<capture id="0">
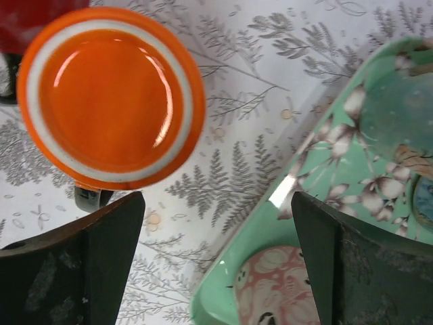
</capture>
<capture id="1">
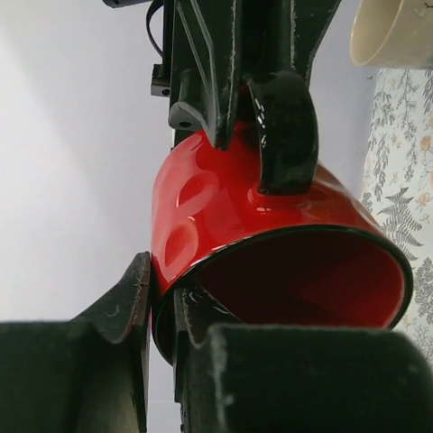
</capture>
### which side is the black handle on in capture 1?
right

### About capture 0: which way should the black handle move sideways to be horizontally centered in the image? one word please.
right

